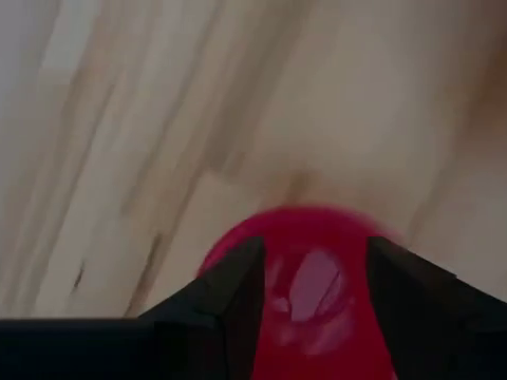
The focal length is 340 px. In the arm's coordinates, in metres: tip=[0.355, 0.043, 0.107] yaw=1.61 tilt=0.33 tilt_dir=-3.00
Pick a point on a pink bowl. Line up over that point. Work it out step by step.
Pink bowl: pixel (311, 268)
Going straight down, the gripper lands at: (316, 225)
Error right in the image ≈ -0.003 m
Error up in the image ≈ -0.026 m
Image right, in the arm's axes = (cos(yaw), sin(yaw)) = (cos(1.61), sin(1.61)) = (-0.039, 0.999)
Image up, in the arm's axes = (-sin(yaw), cos(yaw)) = (-0.999, -0.039)
Move = error right * image right + error up * image up = -0.003 * (-0.039, 0.999) + (-0.026) * (-0.999, -0.039) = (0.026, -0.002) m
New position = tip + move = (0.355, 0.043) + (0.026, -0.002) = (0.381, 0.041) m
Distance to move = sqrt(0.026^2 + (-0.002)^2) = 0.026 m
Lined up before moving (within 0.02 m)? 0.026 >= 0.02, so no
